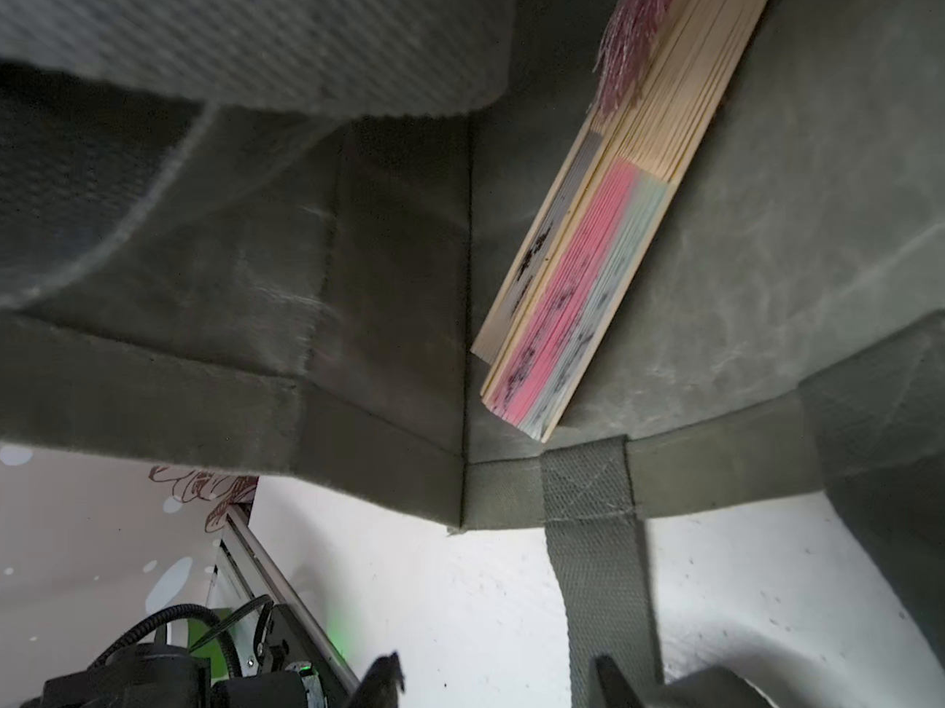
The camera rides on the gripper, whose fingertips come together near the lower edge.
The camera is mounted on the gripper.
L/R offset to the pink tassel at [628, 37] from the tips, in inches?
Right: 2.1 inches
How deep is the pink tassel at [628, 37] relative to the fingertips, in the gripper's pointing direction, in inches?
6.8 inches
In the picture from the camera on the wrist, what's the up/down difference between the pink tassel at [628, 37] and the gripper's direction line, in inches?
Up: 4.8 inches
